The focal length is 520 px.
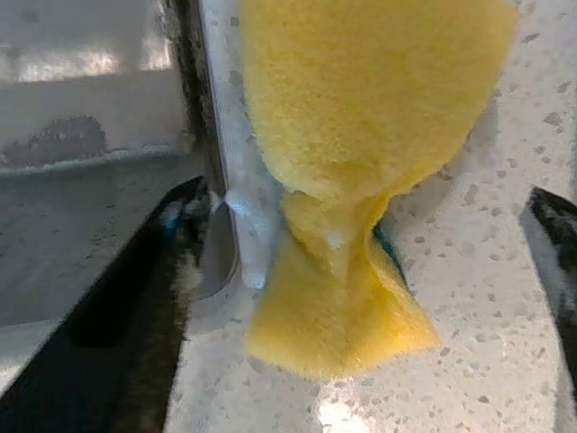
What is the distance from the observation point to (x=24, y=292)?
0.614ft

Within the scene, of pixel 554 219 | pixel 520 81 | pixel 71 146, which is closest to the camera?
pixel 554 219

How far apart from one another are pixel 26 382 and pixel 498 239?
0.13m

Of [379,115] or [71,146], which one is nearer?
[379,115]

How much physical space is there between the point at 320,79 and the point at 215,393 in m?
0.10

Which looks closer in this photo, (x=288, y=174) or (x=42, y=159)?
(x=288, y=174)

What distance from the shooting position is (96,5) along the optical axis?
31.2 cm

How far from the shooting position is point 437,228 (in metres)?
0.15

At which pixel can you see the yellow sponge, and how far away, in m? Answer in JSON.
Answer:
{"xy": [360, 139], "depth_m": 0.120}

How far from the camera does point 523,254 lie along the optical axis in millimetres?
156

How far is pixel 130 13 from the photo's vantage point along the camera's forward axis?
1.033ft

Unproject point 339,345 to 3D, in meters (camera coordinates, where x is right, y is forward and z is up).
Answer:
(0.013, 0.130, -0.033)

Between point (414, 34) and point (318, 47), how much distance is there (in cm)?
2.2

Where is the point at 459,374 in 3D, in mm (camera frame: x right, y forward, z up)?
(56, 164, -52)

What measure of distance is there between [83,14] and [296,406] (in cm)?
26.6

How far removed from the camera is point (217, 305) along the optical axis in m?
0.15

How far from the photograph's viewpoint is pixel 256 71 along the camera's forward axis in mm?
116

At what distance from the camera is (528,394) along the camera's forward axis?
0.17 m
